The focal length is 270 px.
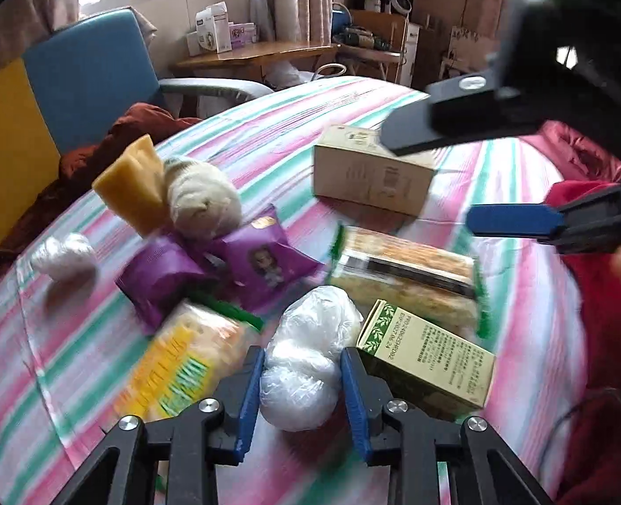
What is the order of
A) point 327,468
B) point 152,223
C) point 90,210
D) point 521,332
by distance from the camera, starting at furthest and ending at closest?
point 90,210, point 152,223, point 521,332, point 327,468

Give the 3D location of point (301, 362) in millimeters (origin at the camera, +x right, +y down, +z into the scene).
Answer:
(-4, 43, 102)

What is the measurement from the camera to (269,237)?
0.16 m

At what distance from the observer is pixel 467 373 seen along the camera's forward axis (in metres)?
0.10

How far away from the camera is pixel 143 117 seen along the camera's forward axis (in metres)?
0.31

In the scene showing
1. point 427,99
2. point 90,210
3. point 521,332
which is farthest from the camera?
point 90,210

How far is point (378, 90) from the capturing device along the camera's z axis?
1.559 ft

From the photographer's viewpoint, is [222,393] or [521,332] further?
[521,332]

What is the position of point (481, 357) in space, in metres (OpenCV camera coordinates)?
(0.085, 0.049, 0.107)

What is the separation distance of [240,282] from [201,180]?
0.262 ft

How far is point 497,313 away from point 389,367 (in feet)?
0.36

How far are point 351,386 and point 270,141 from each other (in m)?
0.29

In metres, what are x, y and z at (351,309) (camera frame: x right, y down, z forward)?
(0.020, 0.028, 0.129)

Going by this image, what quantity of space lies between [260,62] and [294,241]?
760 mm

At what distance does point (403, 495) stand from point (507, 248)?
0.23 m

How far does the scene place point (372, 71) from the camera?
1.54m

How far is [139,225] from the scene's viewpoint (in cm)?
17.6

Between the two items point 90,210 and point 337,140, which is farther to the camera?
point 90,210

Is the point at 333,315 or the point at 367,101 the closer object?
the point at 333,315

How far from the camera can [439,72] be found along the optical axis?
1768 millimetres

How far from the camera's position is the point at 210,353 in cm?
12.2

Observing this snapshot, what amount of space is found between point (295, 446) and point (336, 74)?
1102 mm

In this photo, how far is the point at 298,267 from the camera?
160mm
